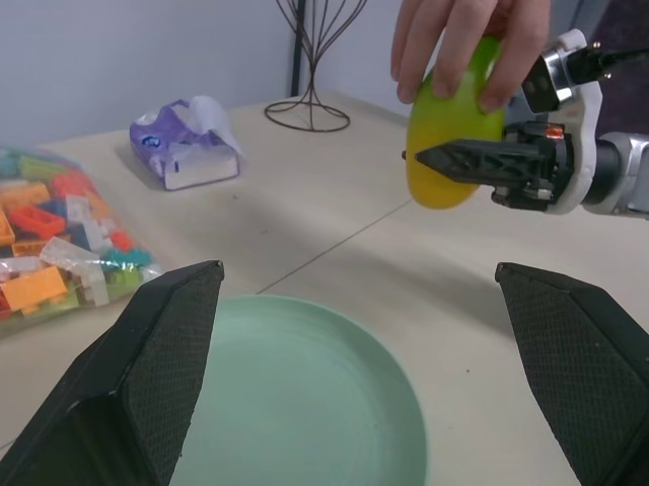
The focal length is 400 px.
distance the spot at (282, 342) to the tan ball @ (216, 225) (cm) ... tan ball not found
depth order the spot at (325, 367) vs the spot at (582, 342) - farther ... spot at (325, 367)
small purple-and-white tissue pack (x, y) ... (183, 153)
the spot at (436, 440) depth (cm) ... 23.4
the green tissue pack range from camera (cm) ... not in this picture
